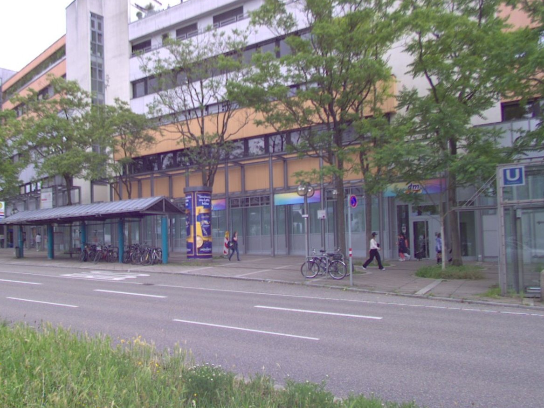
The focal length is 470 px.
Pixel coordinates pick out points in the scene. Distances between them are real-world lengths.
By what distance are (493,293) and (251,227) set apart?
21.4 m

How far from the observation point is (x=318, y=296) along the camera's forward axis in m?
14.3

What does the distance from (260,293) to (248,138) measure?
68.0ft

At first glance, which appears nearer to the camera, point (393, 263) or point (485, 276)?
point (485, 276)

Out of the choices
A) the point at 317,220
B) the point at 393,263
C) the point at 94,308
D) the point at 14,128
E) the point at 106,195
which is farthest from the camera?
the point at 106,195

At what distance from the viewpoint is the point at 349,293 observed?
14807mm

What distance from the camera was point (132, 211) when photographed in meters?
23.8

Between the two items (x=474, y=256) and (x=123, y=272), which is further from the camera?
(x=474, y=256)

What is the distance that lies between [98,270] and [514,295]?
719 inches

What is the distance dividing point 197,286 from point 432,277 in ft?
28.9

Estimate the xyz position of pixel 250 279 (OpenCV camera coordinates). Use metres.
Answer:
(-0.88, 2.91, 18.43)

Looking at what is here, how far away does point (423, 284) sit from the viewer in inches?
651

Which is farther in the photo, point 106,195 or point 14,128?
point 106,195

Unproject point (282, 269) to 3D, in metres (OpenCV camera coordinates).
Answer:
(0.45, 3.04, 22.35)

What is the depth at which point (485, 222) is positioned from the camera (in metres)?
27.0

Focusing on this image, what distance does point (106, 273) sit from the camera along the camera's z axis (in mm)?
22122

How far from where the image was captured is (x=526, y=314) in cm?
1132

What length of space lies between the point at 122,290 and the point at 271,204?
53.4 ft

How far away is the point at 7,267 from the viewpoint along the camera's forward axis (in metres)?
25.7

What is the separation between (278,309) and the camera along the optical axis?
10994 mm

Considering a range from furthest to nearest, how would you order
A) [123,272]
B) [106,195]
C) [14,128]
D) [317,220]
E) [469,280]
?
[106,195] > [14,128] > [317,220] > [123,272] > [469,280]

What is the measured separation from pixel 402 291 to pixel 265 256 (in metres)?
17.4

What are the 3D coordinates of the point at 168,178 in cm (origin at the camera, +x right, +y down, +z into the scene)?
(-843, -200, 3707)
